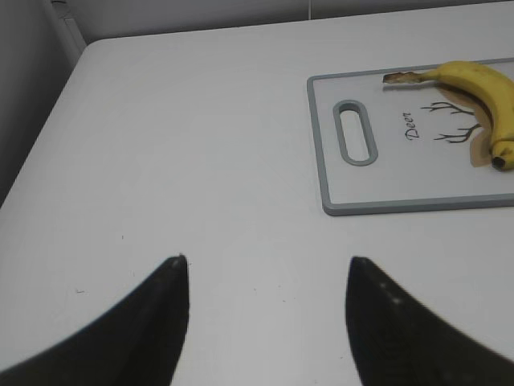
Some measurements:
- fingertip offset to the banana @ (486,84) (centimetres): right 25.6 / up 1.7 / forward 36.6
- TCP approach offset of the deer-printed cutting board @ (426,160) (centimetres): 30.7
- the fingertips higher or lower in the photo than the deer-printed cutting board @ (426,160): lower
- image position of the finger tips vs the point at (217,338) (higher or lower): higher
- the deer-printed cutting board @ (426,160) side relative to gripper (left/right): right
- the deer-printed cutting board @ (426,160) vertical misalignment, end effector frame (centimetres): down 5.6
